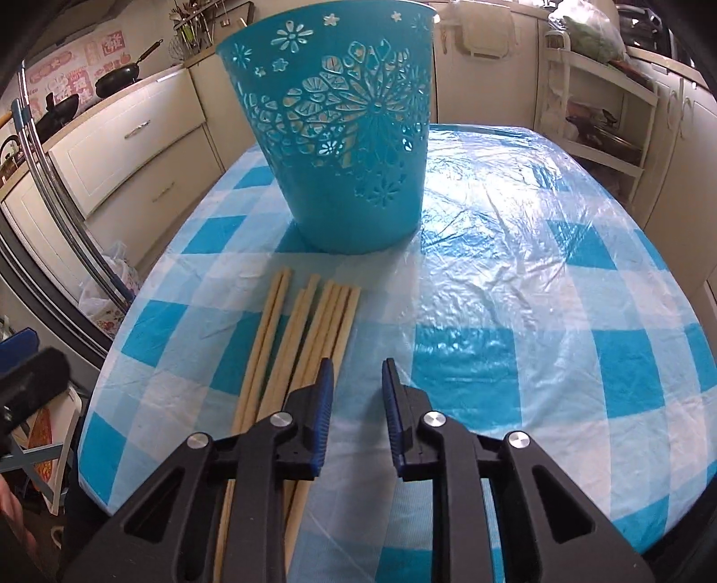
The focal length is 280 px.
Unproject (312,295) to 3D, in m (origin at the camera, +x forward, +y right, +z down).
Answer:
(0.168, -0.028, -0.003)

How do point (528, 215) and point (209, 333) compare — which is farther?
point (528, 215)

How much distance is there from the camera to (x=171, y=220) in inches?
40.92

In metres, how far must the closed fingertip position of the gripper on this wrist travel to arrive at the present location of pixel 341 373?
0.01

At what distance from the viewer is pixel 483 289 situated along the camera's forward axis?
0.15m

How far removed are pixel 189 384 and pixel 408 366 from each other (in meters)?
0.13

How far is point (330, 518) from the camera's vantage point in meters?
0.09

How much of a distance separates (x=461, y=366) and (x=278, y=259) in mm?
146

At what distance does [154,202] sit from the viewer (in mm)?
907

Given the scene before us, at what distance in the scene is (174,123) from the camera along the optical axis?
32.93 inches

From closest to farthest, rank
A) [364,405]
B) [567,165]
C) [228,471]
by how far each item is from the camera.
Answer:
[228,471], [364,405], [567,165]

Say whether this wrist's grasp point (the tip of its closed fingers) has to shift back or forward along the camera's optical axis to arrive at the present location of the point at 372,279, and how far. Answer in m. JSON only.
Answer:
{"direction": "forward", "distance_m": 0.044}

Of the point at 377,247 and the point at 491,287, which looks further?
the point at 377,247

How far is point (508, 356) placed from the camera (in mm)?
125

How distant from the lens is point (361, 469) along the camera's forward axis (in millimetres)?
103

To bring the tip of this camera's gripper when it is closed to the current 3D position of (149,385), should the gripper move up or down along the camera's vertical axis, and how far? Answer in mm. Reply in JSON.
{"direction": "down", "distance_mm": 20}

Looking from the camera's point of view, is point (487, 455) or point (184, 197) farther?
point (184, 197)

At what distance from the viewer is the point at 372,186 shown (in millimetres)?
147

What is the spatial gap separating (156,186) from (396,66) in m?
1.26

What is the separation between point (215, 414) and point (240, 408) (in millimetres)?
18

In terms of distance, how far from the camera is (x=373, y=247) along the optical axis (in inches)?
7.32

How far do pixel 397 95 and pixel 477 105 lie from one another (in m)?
0.93

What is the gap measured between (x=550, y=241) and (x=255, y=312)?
0.725ft

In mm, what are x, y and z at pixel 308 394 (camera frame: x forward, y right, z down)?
(94, -18, 33)

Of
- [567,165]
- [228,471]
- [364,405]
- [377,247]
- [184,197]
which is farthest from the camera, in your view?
[184,197]

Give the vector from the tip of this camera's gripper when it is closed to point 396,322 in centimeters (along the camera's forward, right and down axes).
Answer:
(2.1, 2.0, -2.5)

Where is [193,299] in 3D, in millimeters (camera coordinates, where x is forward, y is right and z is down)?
(186, -128, -1)
